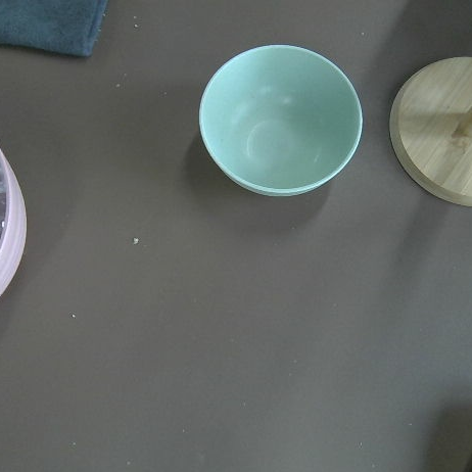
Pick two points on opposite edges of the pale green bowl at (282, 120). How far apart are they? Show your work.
Physical size ≈ 13.2 cm
Edge pixels: (225, 64), (335, 174)
Size in the image = sqrt((335 - 225)^2 + (174 - 64)^2) = 156 px
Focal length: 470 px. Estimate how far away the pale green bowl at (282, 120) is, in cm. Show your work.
Distance = focal length * physical size / size in the image = 470 * 13.2 / 156 = 39.8 cm
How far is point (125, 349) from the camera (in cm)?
39.6
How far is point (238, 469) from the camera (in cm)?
37.5
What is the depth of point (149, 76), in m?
0.46
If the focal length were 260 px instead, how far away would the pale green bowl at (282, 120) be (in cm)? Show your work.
Distance = focal length * physical size / size in the image = 260 * 13.2 / 156 = 22.0 cm
